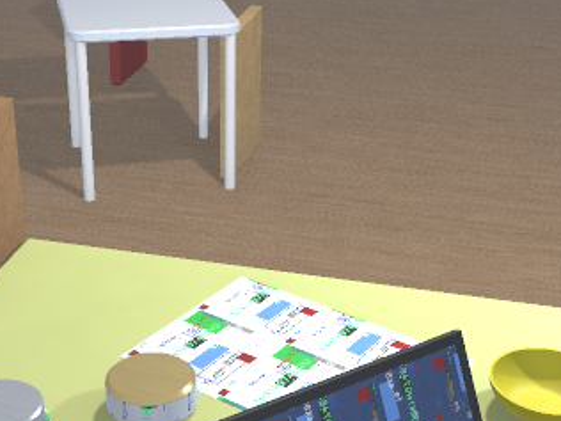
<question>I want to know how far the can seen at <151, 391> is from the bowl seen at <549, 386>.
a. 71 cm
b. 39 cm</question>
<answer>b.</answer>
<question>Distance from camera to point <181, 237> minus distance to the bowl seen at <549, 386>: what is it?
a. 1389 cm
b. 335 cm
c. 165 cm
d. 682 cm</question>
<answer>c.</answer>
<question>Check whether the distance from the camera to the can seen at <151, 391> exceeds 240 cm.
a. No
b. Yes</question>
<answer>a.</answer>
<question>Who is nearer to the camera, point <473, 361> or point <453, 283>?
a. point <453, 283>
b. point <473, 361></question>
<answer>b.</answer>
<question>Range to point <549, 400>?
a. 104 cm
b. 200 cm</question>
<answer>a.</answer>
